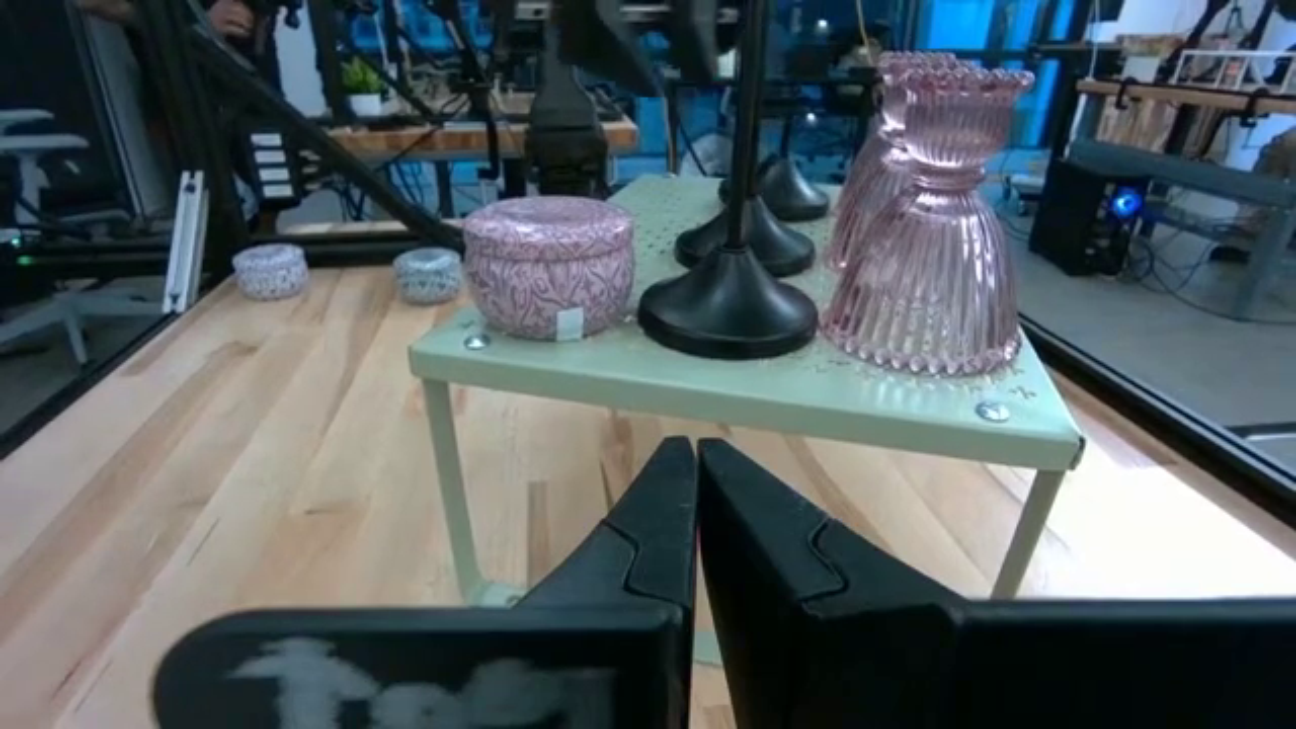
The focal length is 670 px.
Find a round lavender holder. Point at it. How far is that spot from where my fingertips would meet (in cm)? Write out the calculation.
Where the fingertips would meet: pixel (711, 478), depth ≈ 10.9 cm
Round lavender holder: pixel (551, 244), depth ≈ 21.6 cm
Ahead = object depth − fingertip depth = 21.6 − 10.9 = 10.7 cm
Right of the fingertips ≈ -4.1 cm
Down from the fingertips ≈ -5.8 cm
Total distance = √(ahead² + right² + down²) = √(10.7² + (-4.1)² + (-5.8)²) = 12.8 cm
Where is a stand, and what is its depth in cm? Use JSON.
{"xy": [721, 312], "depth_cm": 22.9}
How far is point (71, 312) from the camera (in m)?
2.409
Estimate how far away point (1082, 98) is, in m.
3.434
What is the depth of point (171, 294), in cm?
61.9
